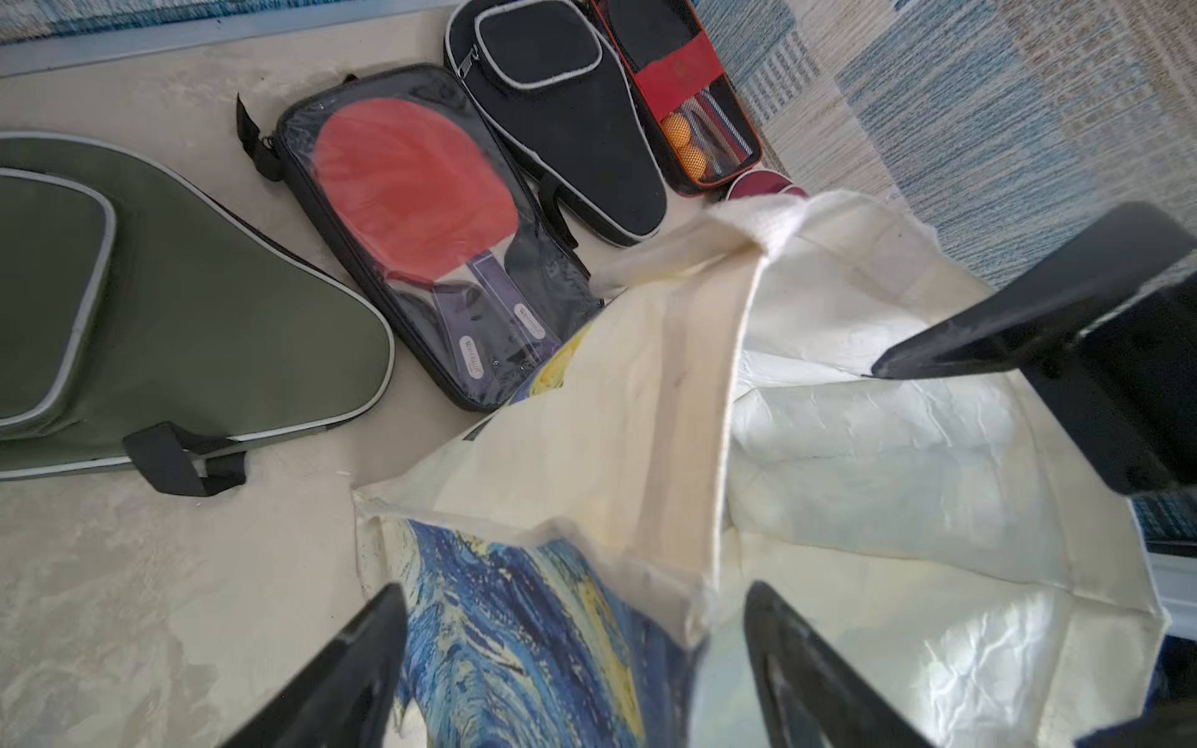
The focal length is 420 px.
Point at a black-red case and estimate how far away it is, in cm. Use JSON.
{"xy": [686, 104], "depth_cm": 52.1}
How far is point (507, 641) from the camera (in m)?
0.177
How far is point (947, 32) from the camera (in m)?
0.473
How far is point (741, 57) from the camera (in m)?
0.640
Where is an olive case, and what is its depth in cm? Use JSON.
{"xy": [162, 310], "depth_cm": 26.5}
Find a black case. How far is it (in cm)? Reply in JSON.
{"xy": [564, 117], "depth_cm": 42.4}
